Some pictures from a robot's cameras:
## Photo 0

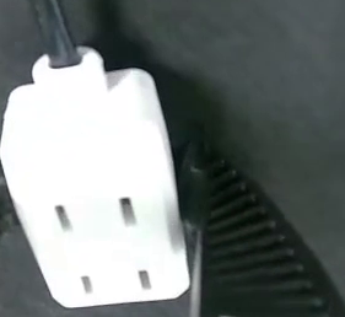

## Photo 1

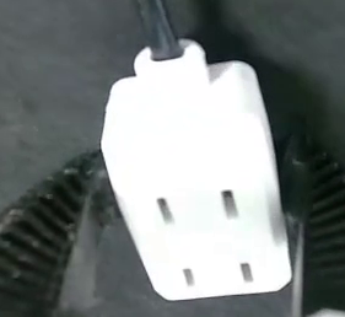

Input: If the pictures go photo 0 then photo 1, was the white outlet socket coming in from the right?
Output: no
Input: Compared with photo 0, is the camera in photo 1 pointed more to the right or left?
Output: left
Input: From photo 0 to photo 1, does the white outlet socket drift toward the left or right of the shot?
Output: right
